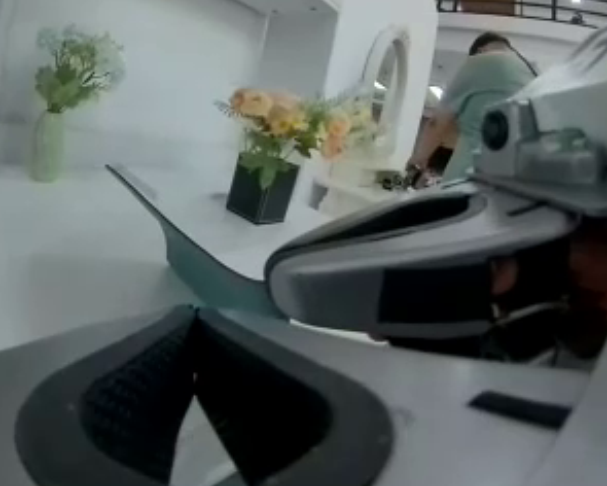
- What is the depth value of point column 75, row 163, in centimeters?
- Approximately 53cm
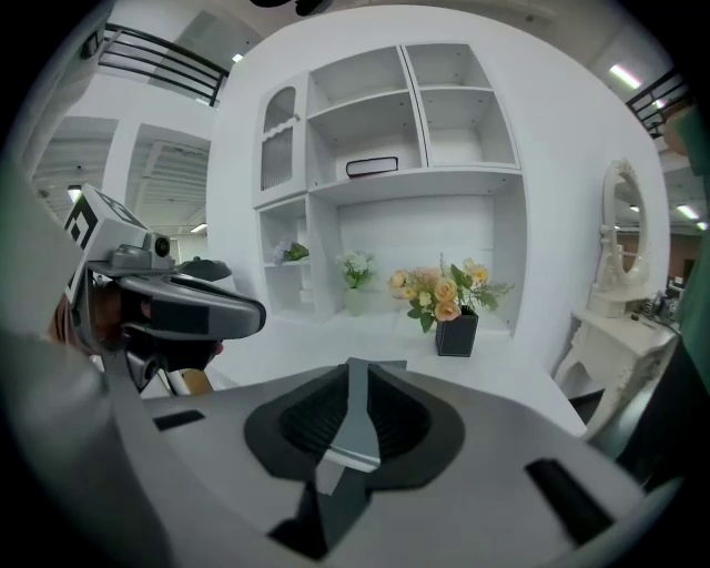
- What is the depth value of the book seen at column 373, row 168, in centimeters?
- Approximately 46cm
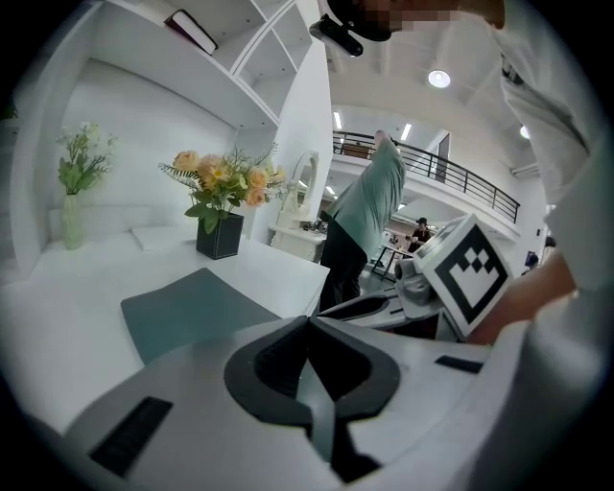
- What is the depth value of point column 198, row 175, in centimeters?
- Approximately 20cm
